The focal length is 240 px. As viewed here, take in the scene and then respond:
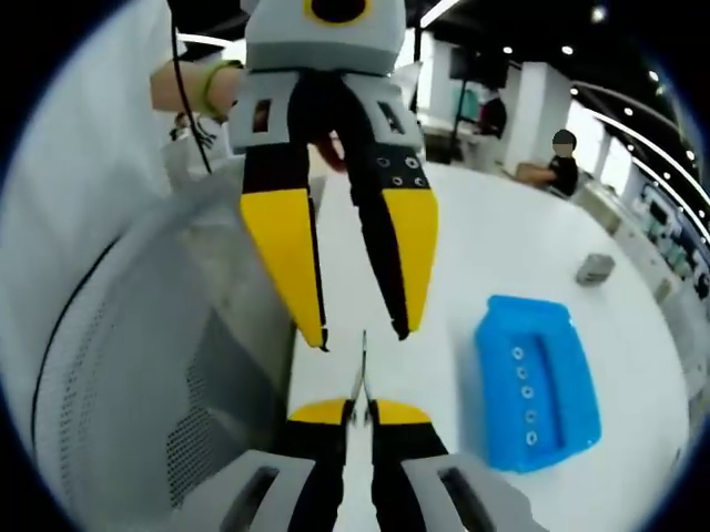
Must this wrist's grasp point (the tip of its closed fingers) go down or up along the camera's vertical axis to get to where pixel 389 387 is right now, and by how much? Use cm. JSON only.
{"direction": "down", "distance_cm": 3.1}

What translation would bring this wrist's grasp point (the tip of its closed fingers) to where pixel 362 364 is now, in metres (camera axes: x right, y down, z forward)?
(-0.001, 0.013, 0.082)

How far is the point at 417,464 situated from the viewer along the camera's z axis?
50 mm

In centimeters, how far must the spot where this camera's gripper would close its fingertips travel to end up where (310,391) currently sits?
8.4

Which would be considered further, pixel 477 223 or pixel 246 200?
pixel 477 223

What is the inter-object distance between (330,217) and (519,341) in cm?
33.8

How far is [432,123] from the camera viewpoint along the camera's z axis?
175.3 centimetres

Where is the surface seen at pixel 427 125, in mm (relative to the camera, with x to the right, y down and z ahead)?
(584, -1330, 1599)

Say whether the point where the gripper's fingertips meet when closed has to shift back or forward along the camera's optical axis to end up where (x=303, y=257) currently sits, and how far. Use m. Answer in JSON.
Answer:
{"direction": "back", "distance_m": 0.062}

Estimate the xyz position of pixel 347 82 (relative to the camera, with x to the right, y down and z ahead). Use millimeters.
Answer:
(-5, -96, 82)

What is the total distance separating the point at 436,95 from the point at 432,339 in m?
4.31

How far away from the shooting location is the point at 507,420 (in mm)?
136

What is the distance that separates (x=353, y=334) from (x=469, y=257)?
8.70 inches

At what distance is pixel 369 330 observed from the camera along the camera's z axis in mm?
236

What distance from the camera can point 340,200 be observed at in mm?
434

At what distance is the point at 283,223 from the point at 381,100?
7.7 cm

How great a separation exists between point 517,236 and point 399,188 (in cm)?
45.1

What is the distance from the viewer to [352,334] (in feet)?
0.76

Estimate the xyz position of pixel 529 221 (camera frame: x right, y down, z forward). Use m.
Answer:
(0.429, -0.156, 0.461)

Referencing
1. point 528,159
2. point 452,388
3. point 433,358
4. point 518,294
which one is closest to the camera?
point 452,388

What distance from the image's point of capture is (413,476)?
46mm

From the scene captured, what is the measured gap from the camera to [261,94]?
0.07 meters

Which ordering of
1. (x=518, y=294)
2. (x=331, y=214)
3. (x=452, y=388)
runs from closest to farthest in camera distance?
(x=452, y=388), (x=518, y=294), (x=331, y=214)

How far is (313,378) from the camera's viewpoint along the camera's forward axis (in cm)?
19.7

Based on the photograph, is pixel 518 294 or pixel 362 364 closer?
pixel 362 364

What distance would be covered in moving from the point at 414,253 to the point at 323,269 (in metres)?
0.23
